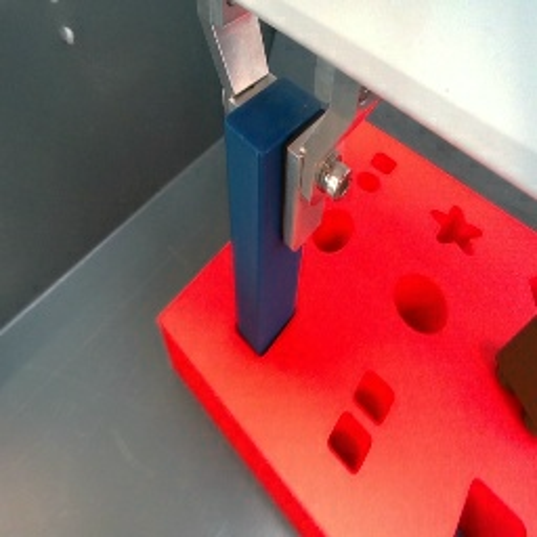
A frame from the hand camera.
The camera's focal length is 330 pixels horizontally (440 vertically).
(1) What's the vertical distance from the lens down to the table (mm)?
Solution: 226
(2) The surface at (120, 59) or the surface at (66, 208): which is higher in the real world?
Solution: surface at (120, 59)
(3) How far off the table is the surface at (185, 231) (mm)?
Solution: 0
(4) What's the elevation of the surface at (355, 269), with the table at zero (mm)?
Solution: 50
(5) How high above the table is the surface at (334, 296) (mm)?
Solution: 50
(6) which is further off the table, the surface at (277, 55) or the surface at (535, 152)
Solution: surface at (535, 152)
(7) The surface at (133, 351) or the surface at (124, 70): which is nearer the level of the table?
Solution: surface at (133, 351)
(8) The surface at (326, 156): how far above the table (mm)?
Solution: 157
